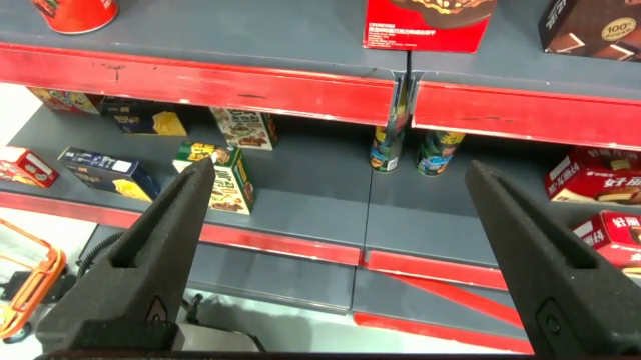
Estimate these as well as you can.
Question: Find which of point x=85, y=133 and point x=285, y=266 lies farther from the camera. Return JSON.
Answer: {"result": "point x=285, y=266"}

Question: Find which of point x=514, y=318 and point x=464, y=237 lies farther from the camera. Return JSON.
Answer: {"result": "point x=514, y=318"}

Question: Find which of point x=229, y=257 and point x=302, y=187 lies farther from the camera. Return JSON.
Answer: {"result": "point x=229, y=257"}

